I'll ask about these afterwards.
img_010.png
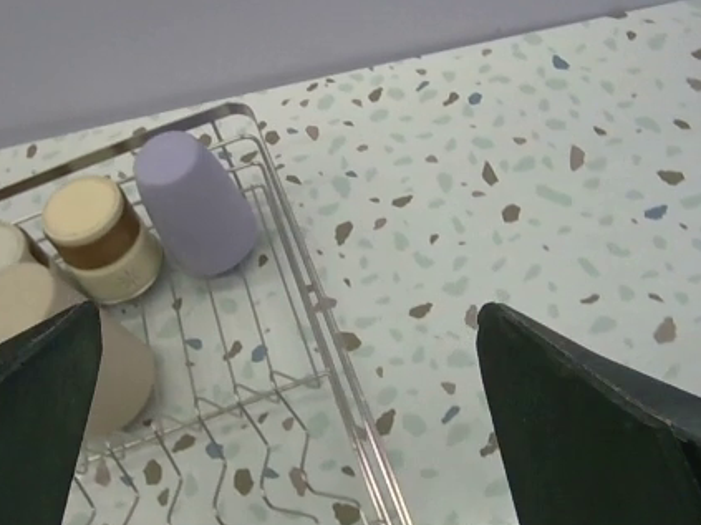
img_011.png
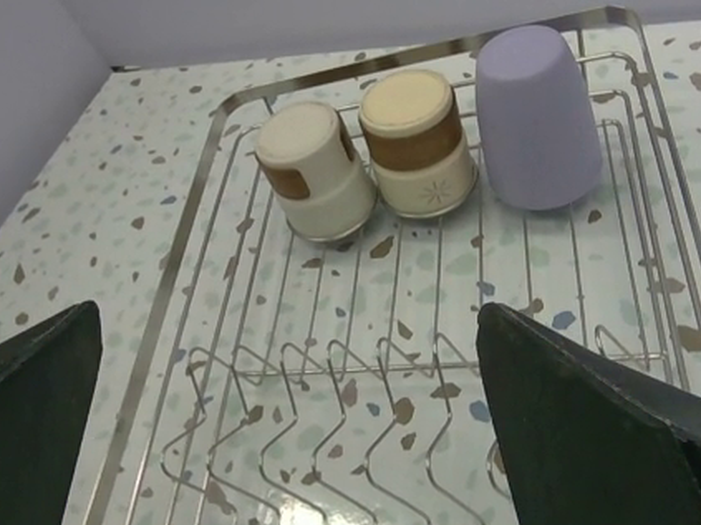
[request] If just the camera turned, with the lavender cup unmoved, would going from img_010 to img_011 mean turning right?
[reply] no
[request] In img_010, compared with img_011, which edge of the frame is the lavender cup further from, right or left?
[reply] right
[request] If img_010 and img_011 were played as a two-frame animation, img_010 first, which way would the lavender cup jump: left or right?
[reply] right
